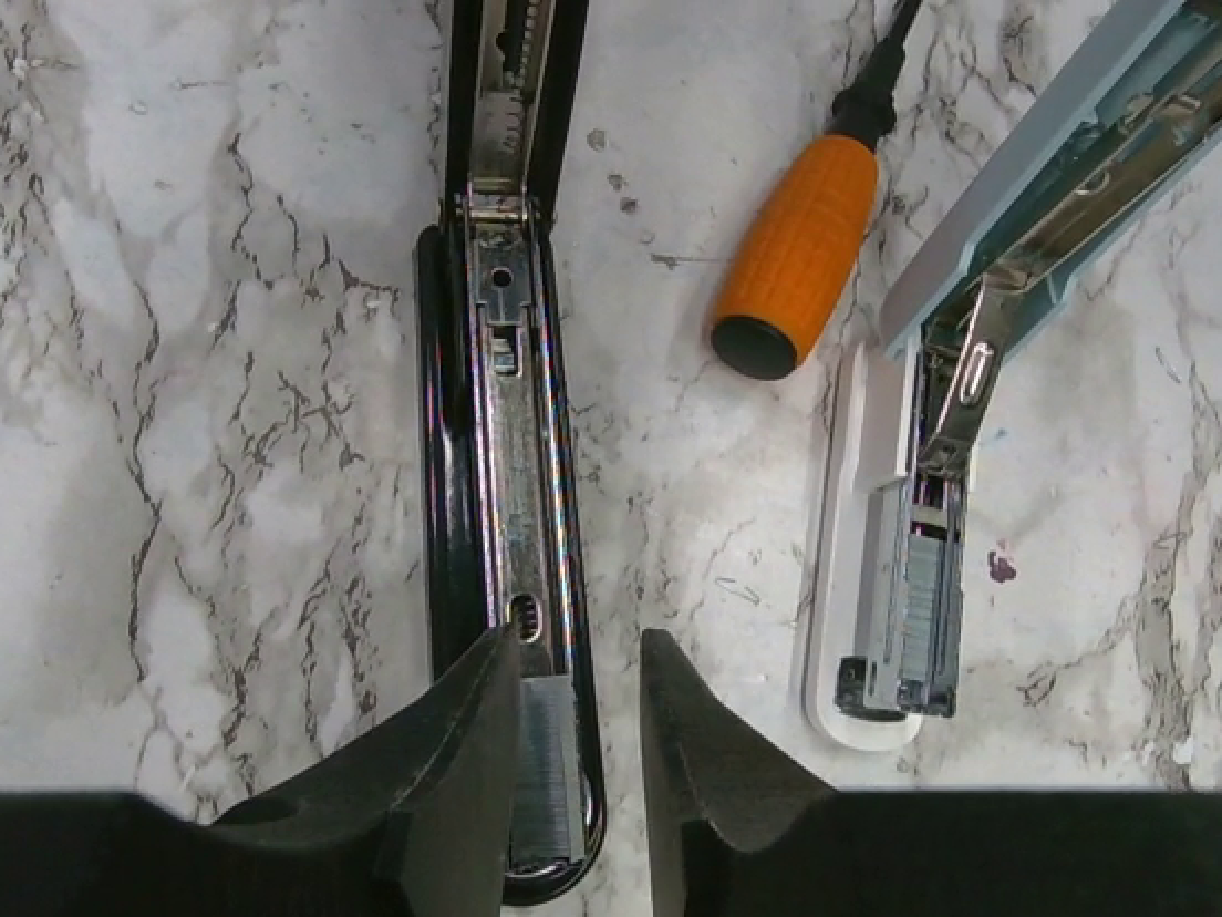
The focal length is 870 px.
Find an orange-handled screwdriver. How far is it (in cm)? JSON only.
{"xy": [795, 262], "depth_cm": 20.0}
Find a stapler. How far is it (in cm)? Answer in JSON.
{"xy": [1165, 76], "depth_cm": 14.6}
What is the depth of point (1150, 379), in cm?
25.7
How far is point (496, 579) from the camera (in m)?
0.172
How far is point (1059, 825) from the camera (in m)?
0.034
